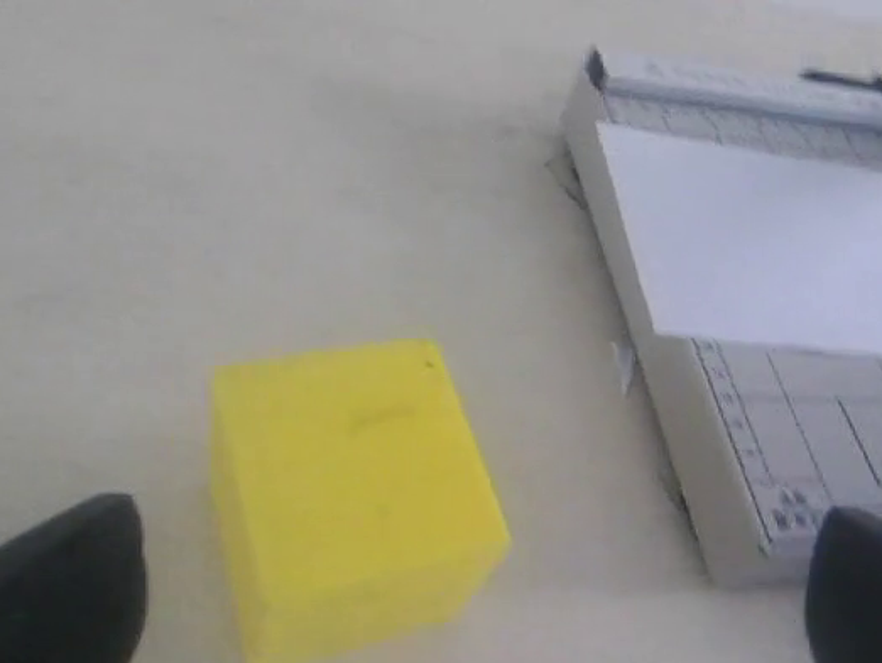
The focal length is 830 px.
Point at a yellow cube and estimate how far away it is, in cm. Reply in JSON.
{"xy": [355, 491], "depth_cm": 20.0}
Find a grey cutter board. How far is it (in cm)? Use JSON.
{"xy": [855, 455], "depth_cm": 28.5}
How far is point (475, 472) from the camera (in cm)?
21.0
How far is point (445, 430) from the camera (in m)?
0.21
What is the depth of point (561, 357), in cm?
32.6
